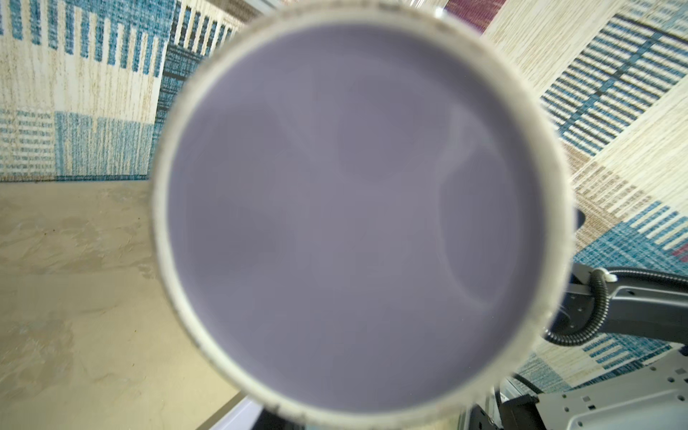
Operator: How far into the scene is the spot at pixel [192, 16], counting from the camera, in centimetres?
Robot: About 40.5 centimetres.
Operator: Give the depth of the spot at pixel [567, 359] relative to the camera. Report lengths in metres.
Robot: About 0.581 metres.
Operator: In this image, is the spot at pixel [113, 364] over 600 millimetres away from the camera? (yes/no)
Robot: No.
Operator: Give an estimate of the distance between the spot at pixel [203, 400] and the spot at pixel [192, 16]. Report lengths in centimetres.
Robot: About 53.8 centimetres.
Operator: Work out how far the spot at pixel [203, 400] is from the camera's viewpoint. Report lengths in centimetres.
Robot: About 29.5 centimetres.
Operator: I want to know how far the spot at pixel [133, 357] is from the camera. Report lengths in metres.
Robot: About 0.290 metres.
